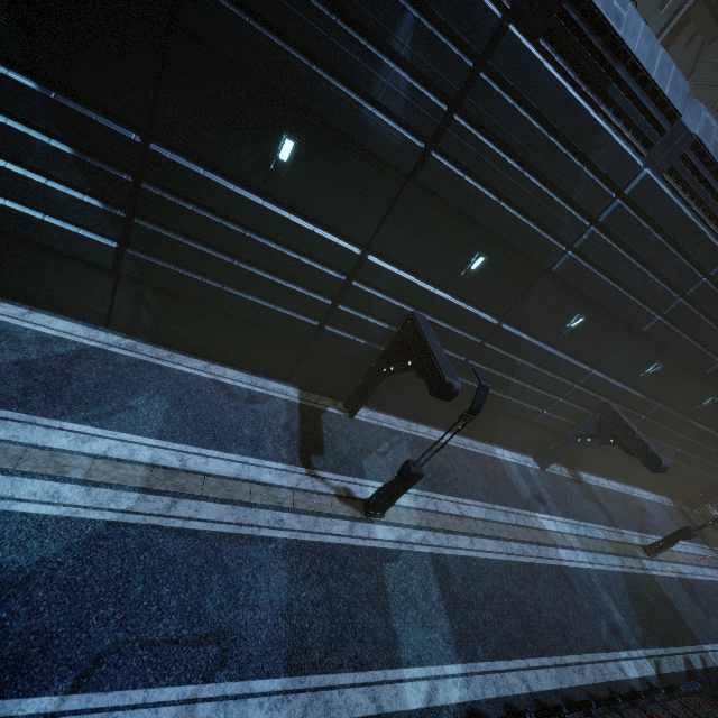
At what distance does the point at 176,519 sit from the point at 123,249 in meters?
7.39

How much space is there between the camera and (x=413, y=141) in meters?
9.04

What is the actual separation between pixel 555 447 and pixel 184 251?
1934 centimetres

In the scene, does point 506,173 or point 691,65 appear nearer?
point 506,173

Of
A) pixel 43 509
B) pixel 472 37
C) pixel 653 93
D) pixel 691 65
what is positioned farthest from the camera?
pixel 691 65

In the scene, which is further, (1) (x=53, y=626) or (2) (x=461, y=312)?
(2) (x=461, y=312)

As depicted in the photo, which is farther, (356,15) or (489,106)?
(489,106)

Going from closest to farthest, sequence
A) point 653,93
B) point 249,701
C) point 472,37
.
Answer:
point 249,701
point 472,37
point 653,93

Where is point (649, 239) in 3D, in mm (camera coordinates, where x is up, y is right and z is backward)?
(3978, 9656, -11953)

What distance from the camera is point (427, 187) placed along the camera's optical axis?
9828 mm

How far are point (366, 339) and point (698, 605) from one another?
21534 mm

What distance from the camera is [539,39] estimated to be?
8.46 meters

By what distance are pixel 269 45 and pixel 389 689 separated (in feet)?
46.8

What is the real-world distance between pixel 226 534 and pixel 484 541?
937 centimetres

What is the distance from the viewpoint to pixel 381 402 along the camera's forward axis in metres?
15.4

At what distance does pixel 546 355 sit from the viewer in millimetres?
14789

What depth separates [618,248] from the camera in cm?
1205

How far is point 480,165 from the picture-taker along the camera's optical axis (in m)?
9.65

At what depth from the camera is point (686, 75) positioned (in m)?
21.6

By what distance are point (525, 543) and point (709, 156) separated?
14.5m

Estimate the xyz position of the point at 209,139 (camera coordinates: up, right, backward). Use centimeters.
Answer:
(522, -357, -855)

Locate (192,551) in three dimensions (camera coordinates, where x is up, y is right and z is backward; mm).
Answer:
(-4325, -3745, -8070)

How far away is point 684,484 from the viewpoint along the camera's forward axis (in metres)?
26.0
